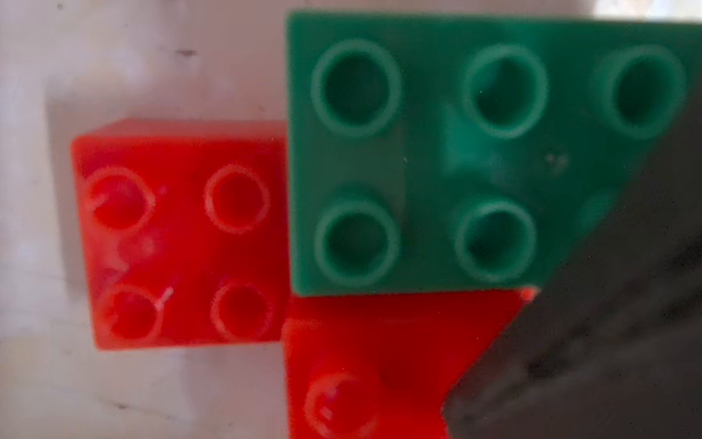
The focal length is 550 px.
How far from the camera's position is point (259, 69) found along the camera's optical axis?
9.3 cm

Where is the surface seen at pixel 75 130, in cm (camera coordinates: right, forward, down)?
(-4.6, 9.5, -1.4)

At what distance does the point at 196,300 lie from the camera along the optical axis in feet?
0.274

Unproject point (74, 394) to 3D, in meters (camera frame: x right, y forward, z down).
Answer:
(-0.051, 0.109, 0.030)

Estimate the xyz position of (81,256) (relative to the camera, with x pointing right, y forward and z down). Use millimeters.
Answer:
(-47, 102, 6)

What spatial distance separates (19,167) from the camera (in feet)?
0.317

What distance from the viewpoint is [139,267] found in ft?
0.269

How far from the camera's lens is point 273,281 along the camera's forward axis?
0.082 meters

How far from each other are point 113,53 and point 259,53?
2.3cm

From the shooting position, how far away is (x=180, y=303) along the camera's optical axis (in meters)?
0.084

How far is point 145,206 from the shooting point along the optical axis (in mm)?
80

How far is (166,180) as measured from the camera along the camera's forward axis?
3.11 inches

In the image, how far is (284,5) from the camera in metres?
0.090
